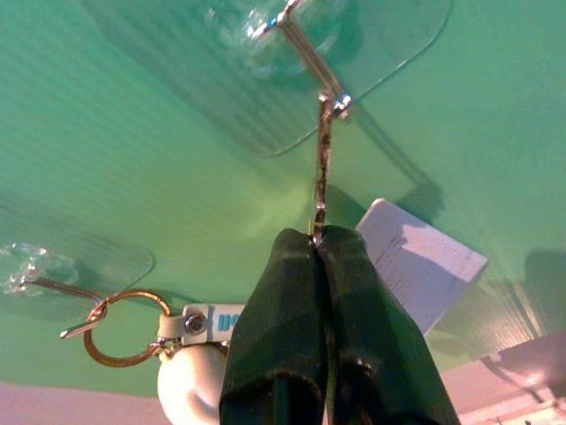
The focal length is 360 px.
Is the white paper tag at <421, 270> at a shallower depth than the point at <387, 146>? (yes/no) no
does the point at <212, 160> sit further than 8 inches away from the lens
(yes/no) no
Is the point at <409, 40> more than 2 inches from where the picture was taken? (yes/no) yes
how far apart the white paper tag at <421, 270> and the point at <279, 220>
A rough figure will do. 2 inches
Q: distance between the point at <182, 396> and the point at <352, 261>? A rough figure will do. 3 inches
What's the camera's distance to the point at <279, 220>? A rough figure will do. 4 inches
